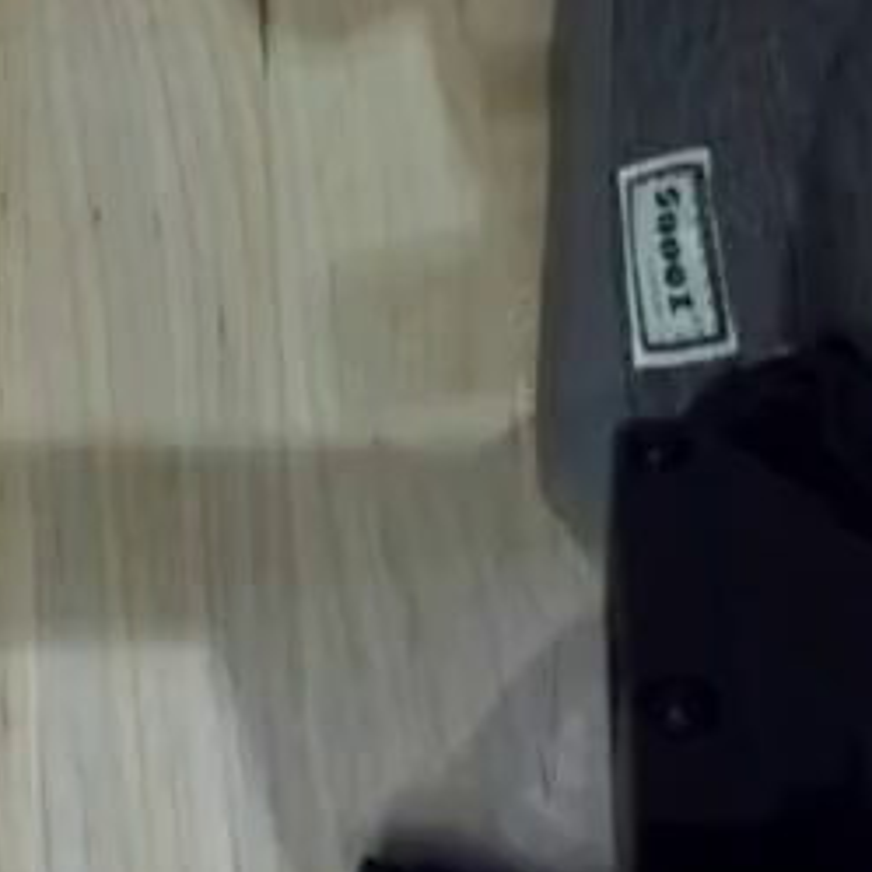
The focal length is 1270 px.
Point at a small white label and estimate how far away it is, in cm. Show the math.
Pixel: (670, 257)
Edge pixels: (655, 154), (686, 365)
Size in the image = √((686 − 655)² + (365 − 154)²) = 213 px
Actual size ≈ 3.9 cm
Distance = focal length × actual size / size in the image = 1270 × 3.9 / 213 = 23.3 cm
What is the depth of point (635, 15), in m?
0.239
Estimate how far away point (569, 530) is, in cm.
25.5
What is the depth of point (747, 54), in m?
0.217
